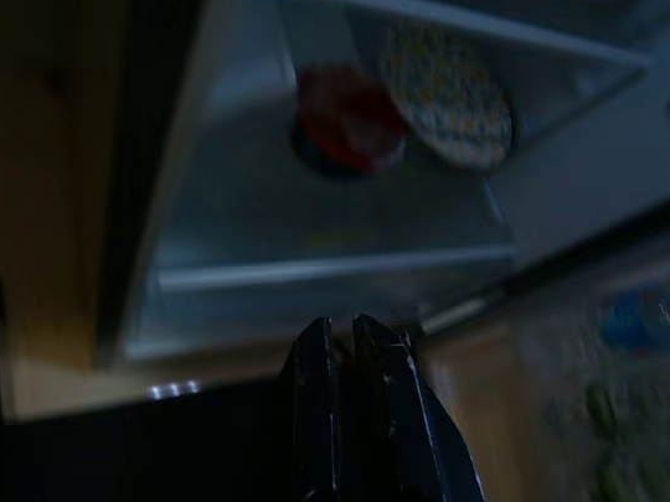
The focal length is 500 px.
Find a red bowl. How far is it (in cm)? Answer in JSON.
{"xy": [349, 112], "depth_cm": 54.1}
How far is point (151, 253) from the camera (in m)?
0.32
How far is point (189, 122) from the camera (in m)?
0.21
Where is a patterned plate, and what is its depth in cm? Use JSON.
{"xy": [448, 94], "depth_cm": 55.4}
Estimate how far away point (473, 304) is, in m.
0.71
